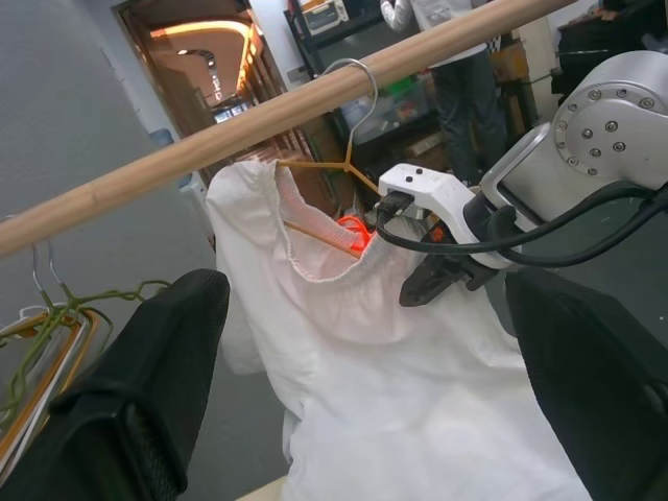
the spot at pixel 195,284/the spot at pixel 287,265 farther from lens	The spot at pixel 287,265.
distance from the spot at pixel 251,198 to the spot at pixel 217,145	52 mm.
wooden rail pixel	210,145
